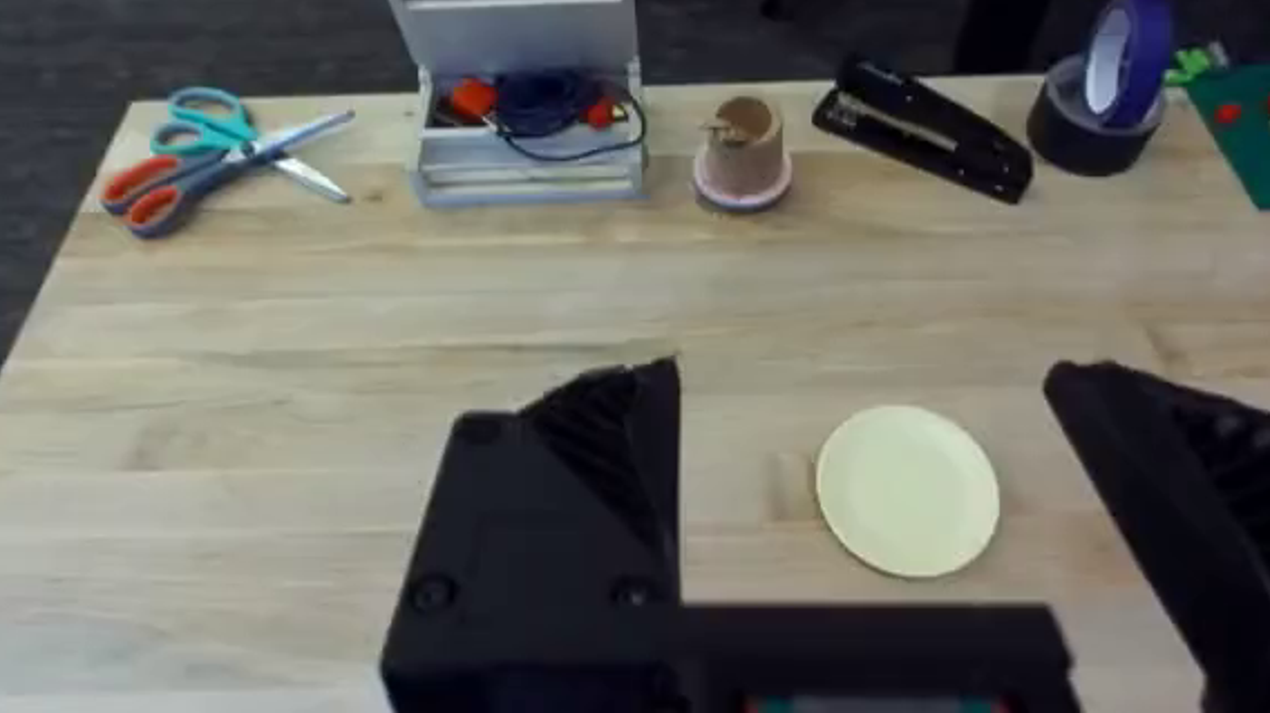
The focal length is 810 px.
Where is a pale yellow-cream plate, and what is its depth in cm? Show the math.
Pixel: (906, 488)
Opposite edges: (817, 491), (998, 491)
Size in pixels = 998 - 817 = 181 px
Actual size ≈ 11.5 cm
Distance from the camera = focal length · actual size / size in pixels = 810 · 11.5 / 181 = 51.5 cm
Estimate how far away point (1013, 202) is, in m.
0.654
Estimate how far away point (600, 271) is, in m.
0.628
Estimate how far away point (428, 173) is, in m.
0.656
